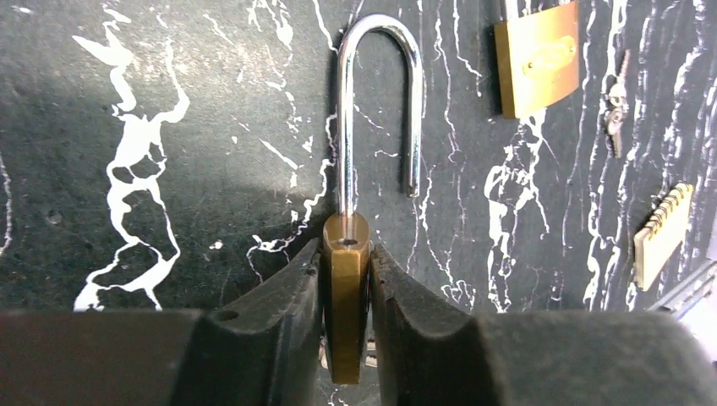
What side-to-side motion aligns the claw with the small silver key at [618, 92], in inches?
8.4 right

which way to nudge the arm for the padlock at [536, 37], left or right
right

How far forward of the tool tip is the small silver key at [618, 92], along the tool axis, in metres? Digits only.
0.170

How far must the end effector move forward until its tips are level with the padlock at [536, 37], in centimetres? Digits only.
10.9

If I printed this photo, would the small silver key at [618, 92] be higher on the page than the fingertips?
yes

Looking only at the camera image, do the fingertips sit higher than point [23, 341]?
yes

